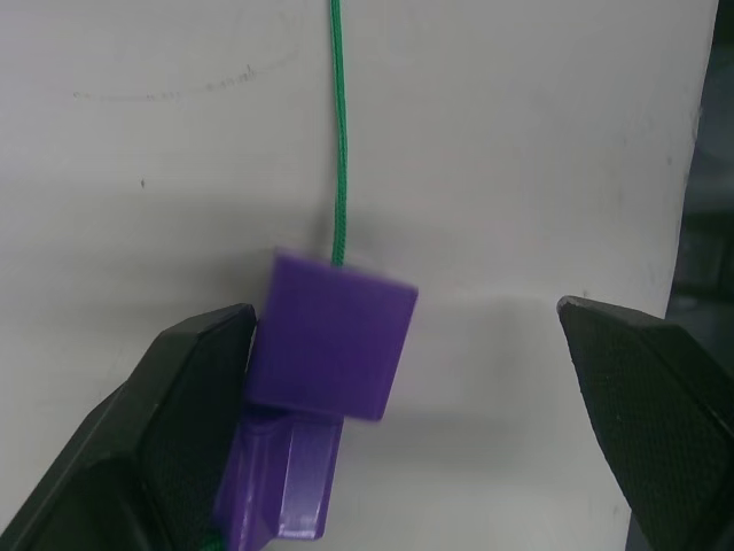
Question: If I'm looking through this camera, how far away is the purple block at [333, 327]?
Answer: 8.6 centimetres from the camera.

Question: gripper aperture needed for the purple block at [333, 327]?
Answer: Just about 2.8 centimetres.

